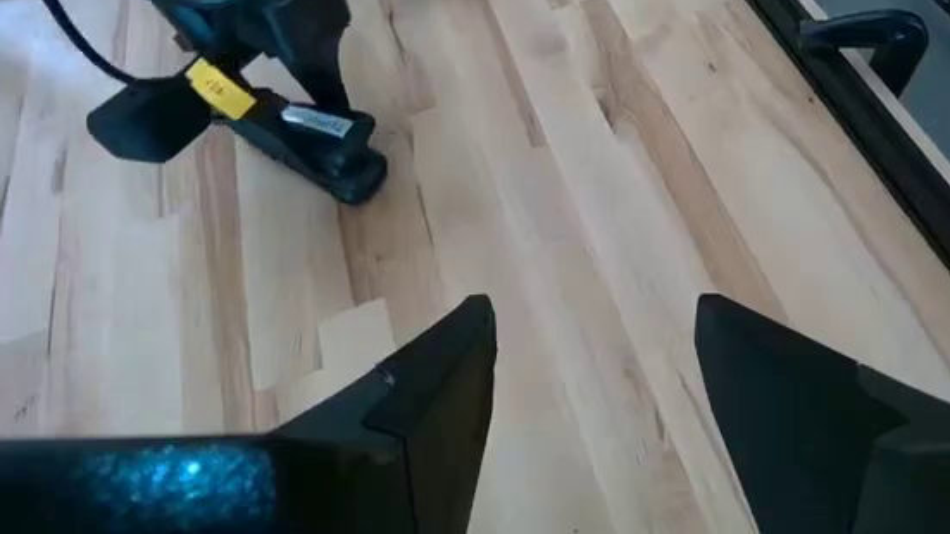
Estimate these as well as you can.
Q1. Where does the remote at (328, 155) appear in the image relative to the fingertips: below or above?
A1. above

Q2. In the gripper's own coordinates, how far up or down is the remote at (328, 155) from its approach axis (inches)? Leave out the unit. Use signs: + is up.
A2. -1.1

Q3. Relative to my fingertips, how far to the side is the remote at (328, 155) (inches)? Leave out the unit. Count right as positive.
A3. -6.0

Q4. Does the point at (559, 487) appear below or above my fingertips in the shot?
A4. below

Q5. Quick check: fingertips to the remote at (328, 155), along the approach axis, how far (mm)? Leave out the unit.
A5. 256

